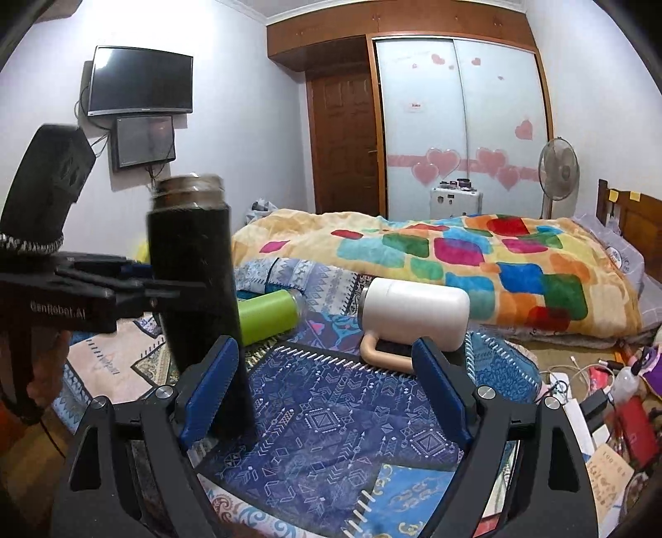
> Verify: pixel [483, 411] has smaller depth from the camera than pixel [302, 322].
Yes.
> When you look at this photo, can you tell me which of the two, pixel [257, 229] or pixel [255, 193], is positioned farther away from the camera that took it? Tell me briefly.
For pixel [257, 229] versus pixel [255, 193], the deeper object is pixel [255, 193].
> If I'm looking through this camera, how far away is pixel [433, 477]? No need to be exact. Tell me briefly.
Pixel [433, 477] appears at a camera distance of 15 cm.
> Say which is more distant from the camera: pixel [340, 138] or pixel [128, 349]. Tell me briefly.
Comparing how far pixel [340, 138] and pixel [128, 349] are from the camera, the farther is pixel [340, 138].
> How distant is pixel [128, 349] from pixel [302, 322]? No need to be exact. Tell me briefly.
The distance of pixel [302, 322] from pixel [128, 349] is about 32 cm.
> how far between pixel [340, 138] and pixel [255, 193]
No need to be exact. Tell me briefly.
In the real scene, pixel [340, 138] and pixel [255, 193] are separated by 123 cm, point to point.
